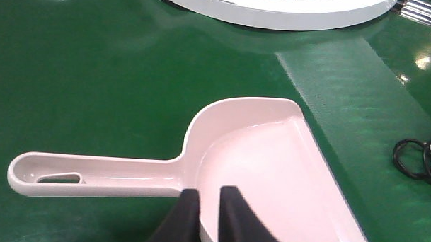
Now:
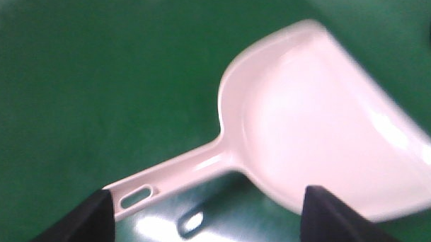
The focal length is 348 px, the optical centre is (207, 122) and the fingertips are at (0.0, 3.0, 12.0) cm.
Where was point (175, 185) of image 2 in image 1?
[110, 184]
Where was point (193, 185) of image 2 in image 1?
[129, 192]
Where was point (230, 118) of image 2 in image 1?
[195, 145]
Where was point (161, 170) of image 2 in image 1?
[104, 162]
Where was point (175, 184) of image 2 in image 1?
[111, 183]
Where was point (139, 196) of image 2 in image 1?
[63, 180]
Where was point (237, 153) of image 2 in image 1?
[185, 183]
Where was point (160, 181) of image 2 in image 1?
[96, 173]
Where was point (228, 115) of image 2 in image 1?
[195, 141]
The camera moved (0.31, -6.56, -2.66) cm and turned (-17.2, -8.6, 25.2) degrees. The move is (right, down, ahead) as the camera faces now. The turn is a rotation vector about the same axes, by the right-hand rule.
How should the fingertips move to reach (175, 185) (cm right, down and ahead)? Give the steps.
Same point in image 1: (110, 184)
Lens distortion: small
With the camera's turn undone = (110, 184) rotated by (17.2, 8.6, -25.2) degrees = (176, 104)
Shift in y = 104 − 185 = -81 px
Pixels from centre = 104 − 122 = -18 px
Depth = (focal length × move down − pixels from centre × move ahead) / shift = (348 × (-6.56) − (-18) × (-2.66)) / (-81) = (-2282.88 − 47.88) / (-81) = -2330.76 / (-81) = 28.8 cm
Right of the camera = (x − centre x) × depth / focal length = (175 − 207) × 28.8 / 348 = -2.6 cm
Down from the camera = (y − centre y) × depth / focal length = (185 − 122) × 28.8 / 348 = 5.2 cm
From the fingertips = (right, down, depth) − fingertips = (-2.6, 5.2, 28.8) − (0.0, 3.0, 12.0) = (-2.6, 2.2, 16.8) cm
Would the fingertips close on that exact spot? no
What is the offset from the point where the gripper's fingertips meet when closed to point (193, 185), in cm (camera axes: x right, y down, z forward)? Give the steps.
Same point in image 1: (129, 192)
Lens distortion: small
With the camera's turn undone = (129, 192) rotated by (17.2, 8.6, -25.2) degrees = (196, 104)
Shift in y = 104 − 185 = -81 px
Pixels from centre = 104 − 122 = -18 px
Depth = (focal length × move down − pixels from centre × move ahead) / shift = (348 × (-6.56) − (-18) × (-2.66)) / (-81) = (-2282.88 − 47.88) / (-81) = -2330.76 / (-81) = 28.8 cm
Right of the camera = (x − centre x) × depth / focal length = (193 − 207) × 28.8 / 348 = -1.2 cm
Down from the camera = (y − centre y) × depth / focal length = (185 − 122) × 28.8 / 348 = 5.2 cm
From the fingertips = (right, down, depth) − fingertips = (-1.2, 5.2, 28.8) − (0.0, 3.0, 12.0) = (-1.2, 2.2, 16.8) cm
Would the fingertips close on that exact spot? no
